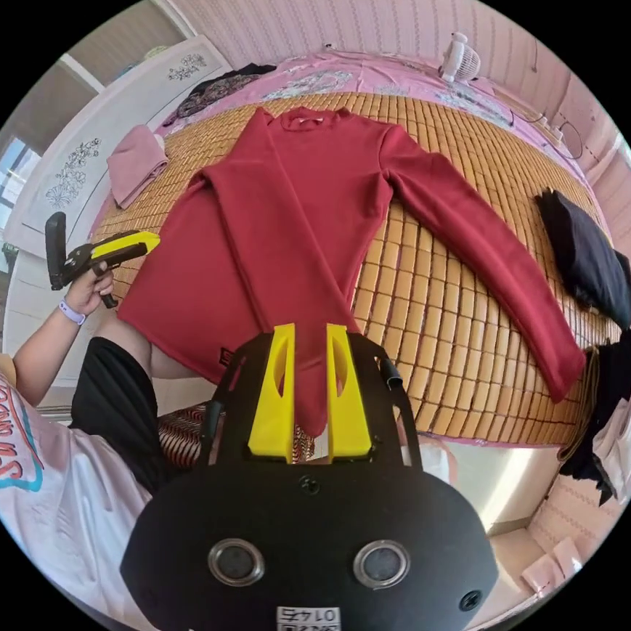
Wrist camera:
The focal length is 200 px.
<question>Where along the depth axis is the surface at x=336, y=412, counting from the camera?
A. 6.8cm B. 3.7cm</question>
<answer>A</answer>
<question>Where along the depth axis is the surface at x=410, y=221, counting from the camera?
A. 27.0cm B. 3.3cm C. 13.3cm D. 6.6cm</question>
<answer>A</answer>
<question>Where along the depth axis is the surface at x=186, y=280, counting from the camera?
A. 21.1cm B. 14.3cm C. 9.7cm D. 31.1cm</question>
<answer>D</answer>
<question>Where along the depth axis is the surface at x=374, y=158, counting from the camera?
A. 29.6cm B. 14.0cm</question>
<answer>A</answer>
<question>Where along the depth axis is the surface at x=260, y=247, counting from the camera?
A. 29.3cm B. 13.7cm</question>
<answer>A</answer>
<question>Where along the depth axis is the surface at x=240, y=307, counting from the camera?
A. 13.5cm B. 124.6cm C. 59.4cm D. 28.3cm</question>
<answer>D</answer>
